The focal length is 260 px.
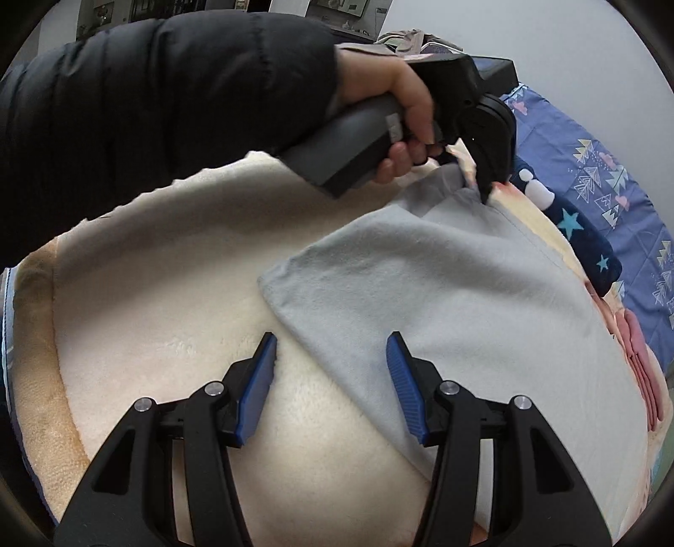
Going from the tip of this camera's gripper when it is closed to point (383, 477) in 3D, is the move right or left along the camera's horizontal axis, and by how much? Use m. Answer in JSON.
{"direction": "right", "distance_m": 0.019}

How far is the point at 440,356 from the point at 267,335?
0.282 feet

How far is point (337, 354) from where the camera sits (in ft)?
0.353

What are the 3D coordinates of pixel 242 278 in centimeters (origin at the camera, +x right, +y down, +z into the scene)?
(-4.5, 0.2, 12.2)

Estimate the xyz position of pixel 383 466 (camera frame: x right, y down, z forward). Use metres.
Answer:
(0.021, 0.080, 0.084)

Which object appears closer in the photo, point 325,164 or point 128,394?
point 128,394

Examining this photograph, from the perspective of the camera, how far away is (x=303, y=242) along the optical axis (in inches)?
5.71

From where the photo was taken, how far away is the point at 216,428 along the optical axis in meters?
0.059

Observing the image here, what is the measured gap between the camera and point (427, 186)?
0.204m

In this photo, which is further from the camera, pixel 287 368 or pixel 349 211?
pixel 349 211

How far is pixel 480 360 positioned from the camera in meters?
0.126

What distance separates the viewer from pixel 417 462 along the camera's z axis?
85 mm

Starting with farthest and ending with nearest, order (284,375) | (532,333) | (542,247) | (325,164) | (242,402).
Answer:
(542,247)
(532,333)
(325,164)
(284,375)
(242,402)

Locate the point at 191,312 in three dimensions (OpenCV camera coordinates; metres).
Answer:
(-0.064, 0.017, 0.104)

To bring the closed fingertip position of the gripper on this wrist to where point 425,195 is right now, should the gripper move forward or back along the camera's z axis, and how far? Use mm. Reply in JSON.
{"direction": "forward", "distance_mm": 69}

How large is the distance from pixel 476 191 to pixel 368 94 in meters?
0.184

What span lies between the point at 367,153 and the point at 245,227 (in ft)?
0.265

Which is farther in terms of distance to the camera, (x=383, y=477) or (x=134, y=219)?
(x=134, y=219)

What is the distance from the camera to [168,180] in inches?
4.37

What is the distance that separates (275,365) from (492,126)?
19.4 cm

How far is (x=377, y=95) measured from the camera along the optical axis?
12.0 cm

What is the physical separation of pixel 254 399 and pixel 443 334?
102mm

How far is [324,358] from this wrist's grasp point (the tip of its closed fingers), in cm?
2.4

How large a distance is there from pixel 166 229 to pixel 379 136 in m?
0.134

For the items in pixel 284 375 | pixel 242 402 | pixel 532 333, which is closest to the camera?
pixel 242 402

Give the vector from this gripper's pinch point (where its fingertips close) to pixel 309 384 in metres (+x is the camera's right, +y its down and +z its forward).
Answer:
(-0.011, 0.009, -0.029)

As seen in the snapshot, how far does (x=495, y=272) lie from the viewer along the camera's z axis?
17.0 cm
